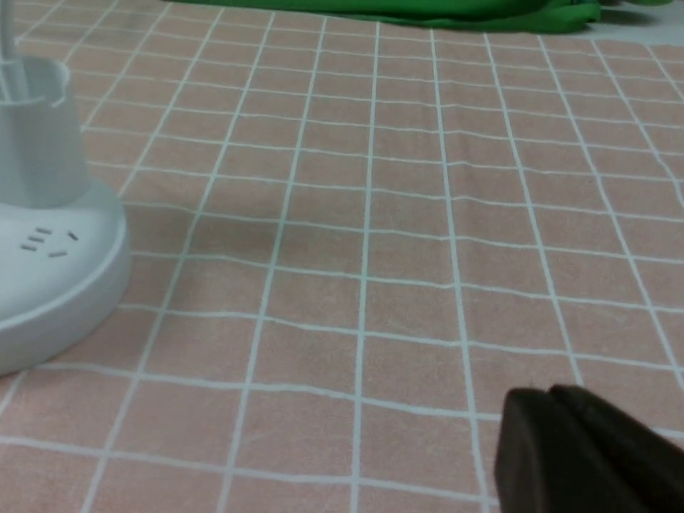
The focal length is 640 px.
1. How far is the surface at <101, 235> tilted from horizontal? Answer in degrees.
18 degrees
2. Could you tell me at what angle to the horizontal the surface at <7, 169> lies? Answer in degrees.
90 degrees
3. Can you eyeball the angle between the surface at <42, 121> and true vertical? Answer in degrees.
4 degrees
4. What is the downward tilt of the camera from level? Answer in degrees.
41 degrees
